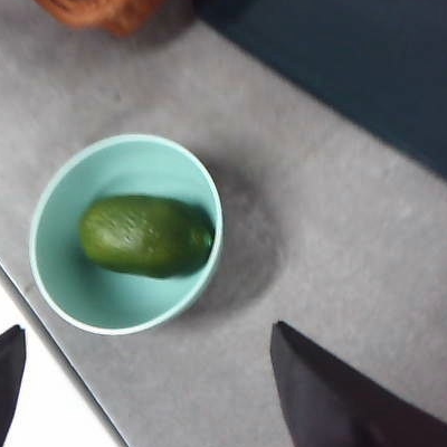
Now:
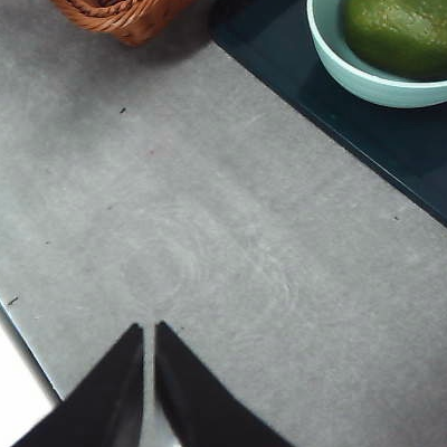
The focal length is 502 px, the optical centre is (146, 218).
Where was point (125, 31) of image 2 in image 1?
[113, 23]
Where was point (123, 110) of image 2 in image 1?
[117, 98]
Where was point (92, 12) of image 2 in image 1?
[75, 8]
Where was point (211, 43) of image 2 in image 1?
[197, 24]
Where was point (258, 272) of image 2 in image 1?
[252, 239]
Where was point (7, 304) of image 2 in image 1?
[23, 290]
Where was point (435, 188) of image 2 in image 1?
[423, 140]
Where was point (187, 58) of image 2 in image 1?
[175, 41]
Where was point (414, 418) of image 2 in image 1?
[412, 368]
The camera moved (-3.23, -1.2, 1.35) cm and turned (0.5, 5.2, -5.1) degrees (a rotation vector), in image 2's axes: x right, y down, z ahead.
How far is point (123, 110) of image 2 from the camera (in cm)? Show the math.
In image 1: (117, 98)
Lens distortion: small
Corrected for the turn = (117, 98) rotated by (-0.5, -5.2, 5.1) degrees = (82, 97)
Parallax in x = 82 - 123 = -41 px
Pixels from centre = 82 - 146 = -64 px
Depth = (focal length * move right - pixels from centre * move ahead) / parallax = (502 * (-3.23) - (-64) * 1.35) / (-41) = (-1621.46 - (-86.4)) / (-41) = -1535.06 / (-41) = 37.4 cm
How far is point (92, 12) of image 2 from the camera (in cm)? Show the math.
In image 1: (75, 8)
Lens distortion: small
Corrected for the turn = (75, 8) rotated by (-0.5, -5.2, 5.1) degrees = (47, 2)
Parallax in x = 47 - 92 = -45 px
Pixels from centre = 47 - 146 = -99 px
Depth = (focal length * move right - pixels from centre * move ahead) / parallax = (502 * (-3.23) - (-99) * 1.35) / (-45) = (-1621.46 - (-133.65)) / (-45) = -1487.81 / (-45) = 33.1 cm
